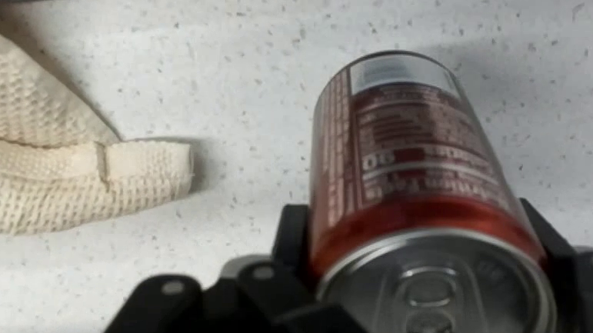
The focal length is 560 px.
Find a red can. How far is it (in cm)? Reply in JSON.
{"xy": [427, 254], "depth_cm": 12.6}
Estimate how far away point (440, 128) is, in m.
0.15
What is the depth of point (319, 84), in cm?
25.6
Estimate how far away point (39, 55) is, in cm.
25.6
